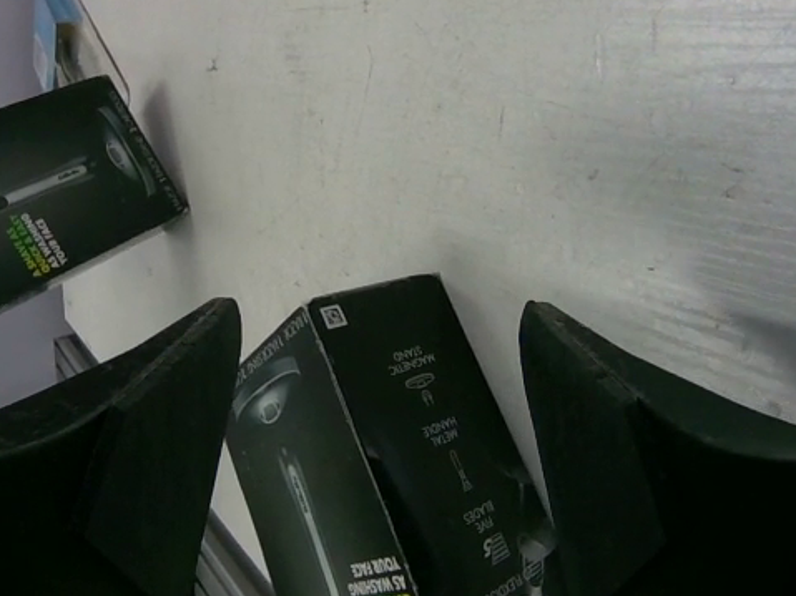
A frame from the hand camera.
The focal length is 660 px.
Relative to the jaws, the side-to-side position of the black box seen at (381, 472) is 3 mm right.
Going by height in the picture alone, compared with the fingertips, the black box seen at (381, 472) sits lower.
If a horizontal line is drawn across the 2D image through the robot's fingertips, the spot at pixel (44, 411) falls below it.
